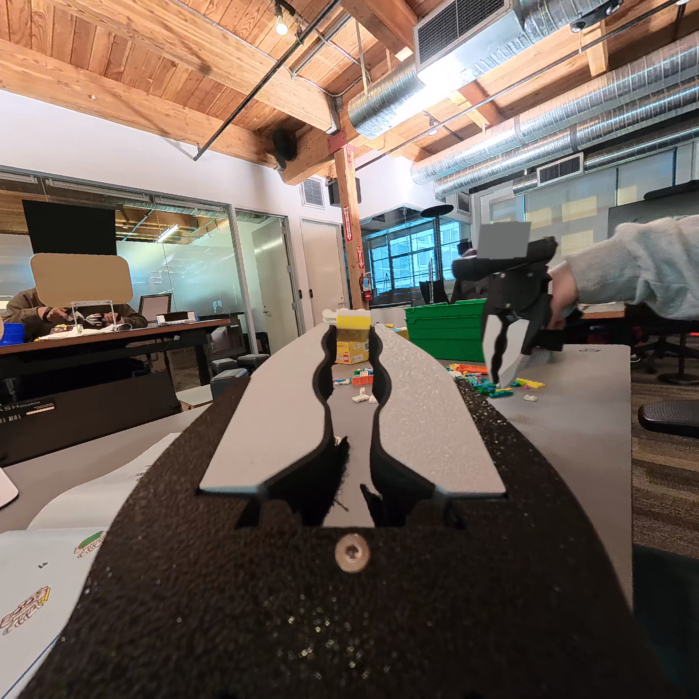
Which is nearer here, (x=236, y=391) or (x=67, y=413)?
(x=236, y=391)

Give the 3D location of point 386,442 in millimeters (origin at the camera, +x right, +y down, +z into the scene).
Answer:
(9, 23, 73)

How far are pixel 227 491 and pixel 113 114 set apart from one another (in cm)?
459.3

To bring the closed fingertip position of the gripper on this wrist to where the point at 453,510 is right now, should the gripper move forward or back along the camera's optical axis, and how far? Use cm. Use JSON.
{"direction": "back", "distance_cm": 8.3}

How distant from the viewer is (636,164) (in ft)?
15.800

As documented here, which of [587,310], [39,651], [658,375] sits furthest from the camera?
[658,375]

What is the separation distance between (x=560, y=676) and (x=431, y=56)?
3.191 metres

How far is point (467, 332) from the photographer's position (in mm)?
636

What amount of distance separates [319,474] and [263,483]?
0.014 m

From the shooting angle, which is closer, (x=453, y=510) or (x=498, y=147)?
(x=453, y=510)

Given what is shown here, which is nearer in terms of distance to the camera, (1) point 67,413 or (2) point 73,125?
(1) point 67,413

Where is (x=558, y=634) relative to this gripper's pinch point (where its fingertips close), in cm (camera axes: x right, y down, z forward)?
(2.9, 5.0, -10.2)

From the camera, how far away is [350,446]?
0.327m

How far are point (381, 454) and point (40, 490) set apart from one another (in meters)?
0.426

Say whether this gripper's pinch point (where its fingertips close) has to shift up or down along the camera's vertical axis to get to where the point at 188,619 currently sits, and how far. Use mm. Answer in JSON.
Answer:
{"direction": "down", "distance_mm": 48}

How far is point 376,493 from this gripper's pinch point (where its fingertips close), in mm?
162

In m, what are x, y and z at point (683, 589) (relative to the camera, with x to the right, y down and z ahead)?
(0.286, 0.206, 0.251)

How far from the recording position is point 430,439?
0.074 meters

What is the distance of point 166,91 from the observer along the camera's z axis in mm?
3276

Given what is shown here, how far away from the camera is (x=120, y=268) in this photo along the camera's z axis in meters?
1.453

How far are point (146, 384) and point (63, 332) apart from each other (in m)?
1.340

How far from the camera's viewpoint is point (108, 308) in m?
1.527

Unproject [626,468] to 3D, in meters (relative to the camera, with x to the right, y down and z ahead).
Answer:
(0.223, 0.096, 0.236)

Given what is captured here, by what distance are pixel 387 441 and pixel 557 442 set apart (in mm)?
296

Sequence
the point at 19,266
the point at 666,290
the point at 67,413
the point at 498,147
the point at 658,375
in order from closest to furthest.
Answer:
the point at 666,290, the point at 67,413, the point at 658,375, the point at 19,266, the point at 498,147

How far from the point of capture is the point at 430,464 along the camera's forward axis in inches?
2.68

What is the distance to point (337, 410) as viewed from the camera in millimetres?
440
